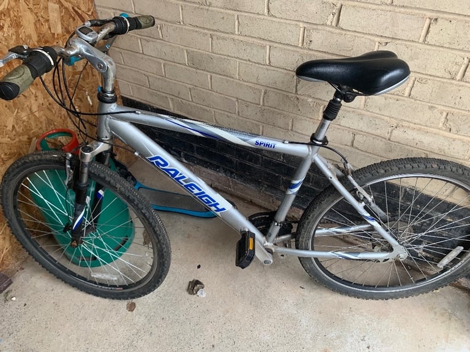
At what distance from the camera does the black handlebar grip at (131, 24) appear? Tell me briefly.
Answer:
The camera is 1.22 m from the black handlebar grip at (131, 24).
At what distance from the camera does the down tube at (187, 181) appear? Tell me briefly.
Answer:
The camera is 1.35 m from the down tube at (187, 181).
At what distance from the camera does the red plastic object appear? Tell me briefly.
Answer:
The camera is 1.54 m from the red plastic object.
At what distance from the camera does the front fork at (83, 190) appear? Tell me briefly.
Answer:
The camera is 1.31 m from the front fork at (83, 190).
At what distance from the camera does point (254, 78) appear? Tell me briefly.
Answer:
The camera is 1.50 m from point (254, 78).
